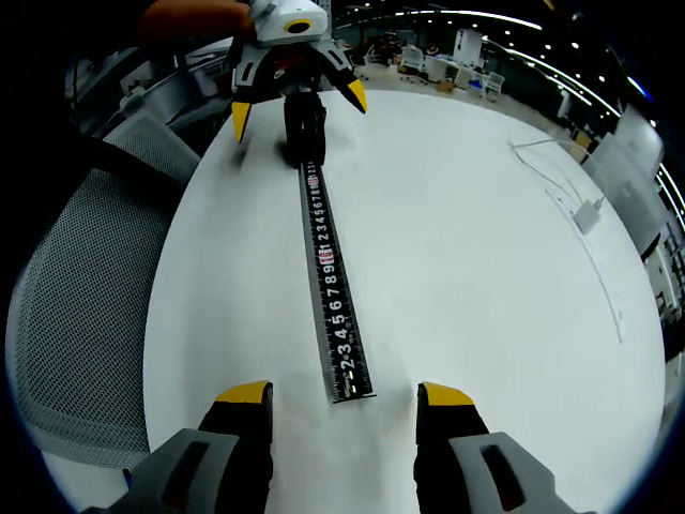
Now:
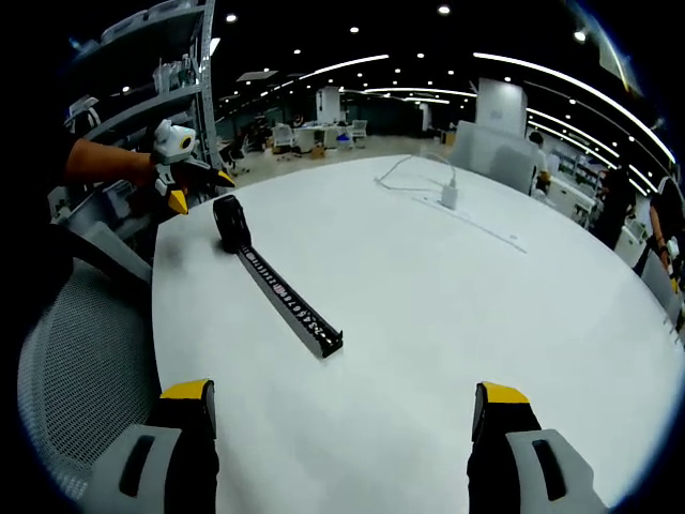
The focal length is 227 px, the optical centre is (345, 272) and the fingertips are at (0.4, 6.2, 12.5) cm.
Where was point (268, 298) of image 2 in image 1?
[307, 259]
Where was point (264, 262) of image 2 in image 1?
[326, 200]
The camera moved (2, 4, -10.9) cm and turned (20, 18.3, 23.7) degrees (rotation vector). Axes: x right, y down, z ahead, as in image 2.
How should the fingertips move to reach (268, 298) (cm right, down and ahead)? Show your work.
Match in image 1: (307, 259)
Lens distortion: small
With the camera's turn undone = (307, 259) rotated by (-20, -18.3, -23.7) degrees = (238, 379)
Shift in y = 379 - 298 = 81 px
Pixels from centre = 379 - 272 = 107 px
Depth = (focal length * move down - pixels from centre * move ahead) / shift = (227 * 4 - 107 * (-10.9)) / 81 = (908 - (-1166.3)) / 81 = 2074.3 / 81 = 25.6 cm
Right of the camera: about -9.2 cm
Down from the camera: about 3.1 cm
Offset = (right, down, depth) - fingertips = (-9.2, 3.1, 25.6) - (0.4, 6.2, 12.5) = (-9.6, -3.1, 13.1) cm
If I closed now, would that point be between the fingertips? no
